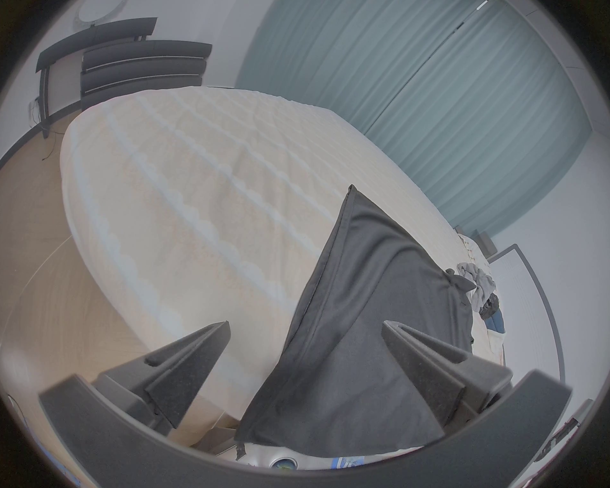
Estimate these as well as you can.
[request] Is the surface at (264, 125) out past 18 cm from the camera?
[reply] yes
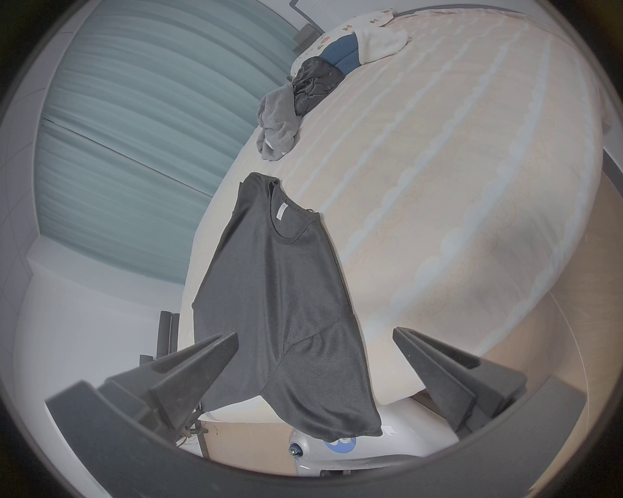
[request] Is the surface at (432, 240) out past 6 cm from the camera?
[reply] yes
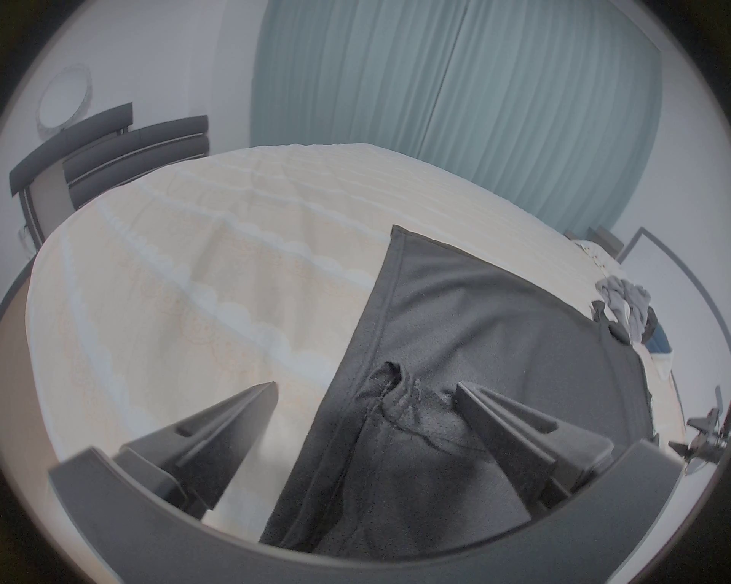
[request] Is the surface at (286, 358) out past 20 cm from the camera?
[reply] no
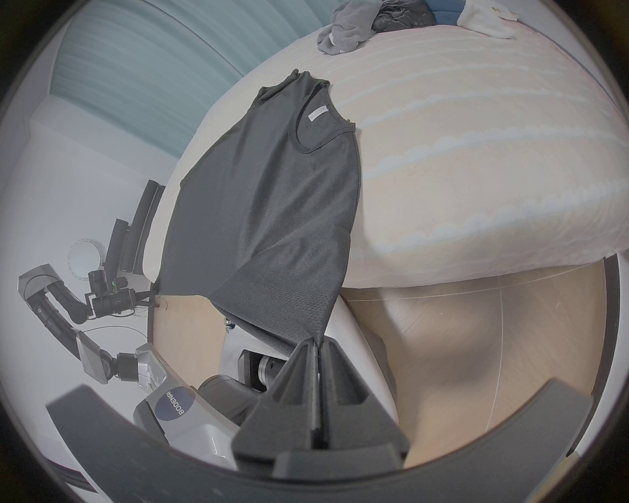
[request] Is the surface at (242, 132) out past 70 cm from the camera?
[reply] no
